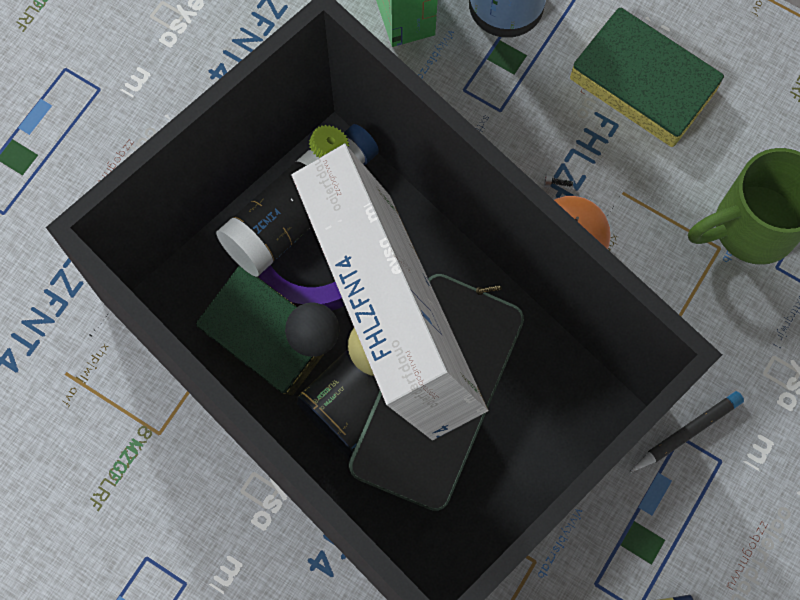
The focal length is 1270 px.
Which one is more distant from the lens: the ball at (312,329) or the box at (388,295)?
ball
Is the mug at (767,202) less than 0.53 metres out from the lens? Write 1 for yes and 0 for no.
0
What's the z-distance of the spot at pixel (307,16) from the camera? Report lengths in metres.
0.905
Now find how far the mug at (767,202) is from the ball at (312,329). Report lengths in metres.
0.400
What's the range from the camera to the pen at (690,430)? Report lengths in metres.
0.980
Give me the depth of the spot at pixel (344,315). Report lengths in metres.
1.014
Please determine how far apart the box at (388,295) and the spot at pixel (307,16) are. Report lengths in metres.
0.241
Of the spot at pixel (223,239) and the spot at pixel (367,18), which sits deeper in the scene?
spot at pixel (367,18)
